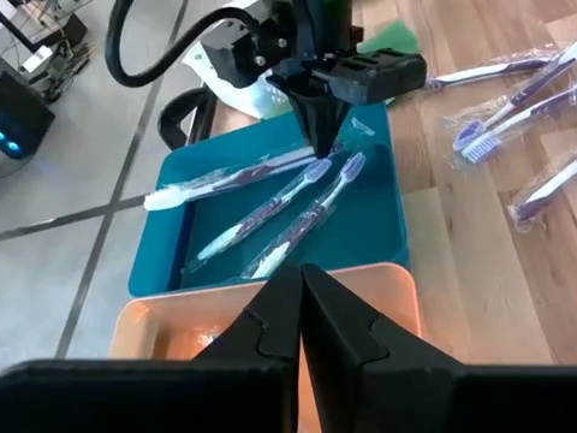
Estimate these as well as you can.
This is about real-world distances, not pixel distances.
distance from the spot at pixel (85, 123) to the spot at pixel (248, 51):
332 cm
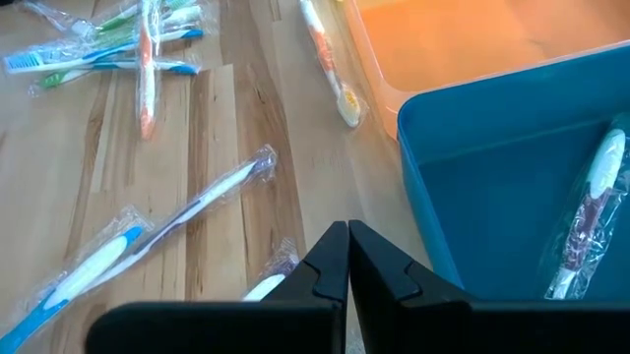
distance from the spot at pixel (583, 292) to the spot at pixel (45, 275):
36 cm
